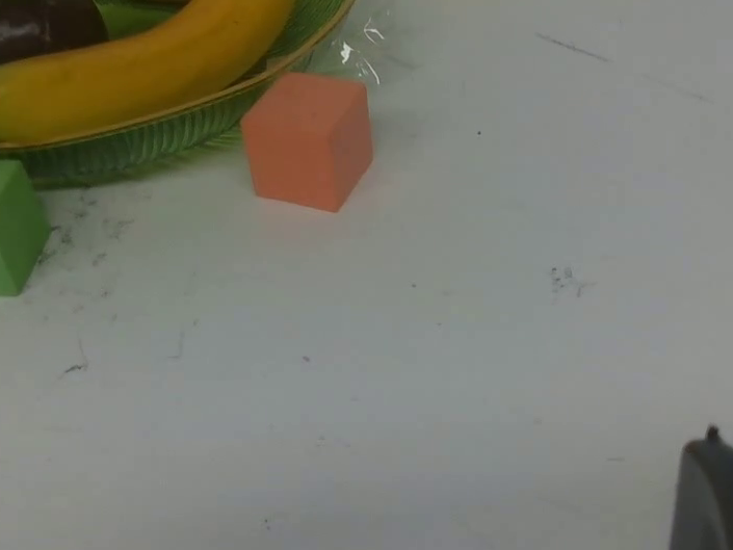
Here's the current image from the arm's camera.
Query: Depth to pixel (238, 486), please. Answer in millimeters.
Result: Close to 266 millimeters.
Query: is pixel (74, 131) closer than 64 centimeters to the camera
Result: yes
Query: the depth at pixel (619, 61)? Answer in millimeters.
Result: Looks like 411 millimeters.
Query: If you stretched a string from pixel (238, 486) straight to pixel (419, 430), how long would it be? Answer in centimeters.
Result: I'd say 5.4 centimeters.
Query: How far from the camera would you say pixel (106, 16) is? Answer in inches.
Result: That's 18.7 inches.
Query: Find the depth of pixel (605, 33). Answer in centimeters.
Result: Roughly 43.0 centimeters from the viewpoint.
